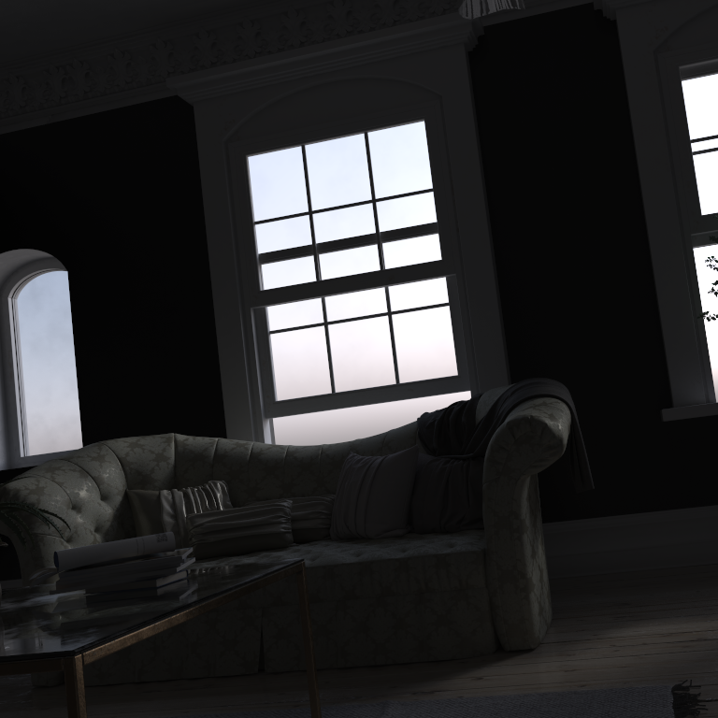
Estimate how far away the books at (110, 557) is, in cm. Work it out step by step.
Endpoints: (27, 580), (176, 542)
True size ≈ 44.2 cm
Apparent size = √((176 - 27)² + (580 - 542)²) = 154 px
Focal length ≈ 830 px
Depth = focal length · true size / apparent size = 830 · 44.2 / 154 = 238.2 cm
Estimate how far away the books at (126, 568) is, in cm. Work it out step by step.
Endpoints: (59, 577), (194, 562)
True size ≈ 39.1 cm
Apparent size = √((194 - 59)² + (577 - 562)²) = 136 px
Depth = focal length · true size / apparent size = 830 · 39.1 / 136 = 238.6 cm
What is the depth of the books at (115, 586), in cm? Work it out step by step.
Endpoints: (58, 592), (188, 572)
True size ≈ 37.7 cm
Apparent size = √((188 - 58)² + (592 - 572)²) = 132 px
Depth = focal length · true size / apparent size = 830 · 37.7 / 132 = 237.1 cm
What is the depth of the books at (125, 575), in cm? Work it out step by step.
Endpoints: (55, 581), (194, 562)
True size ≈ 40.3 cm
Apparent size = √((194 - 55)² + (581 - 562)²) = 140 px
Depth = focal length · true size / apparent size = 830 · 40.3 / 140 = 238.9 cm
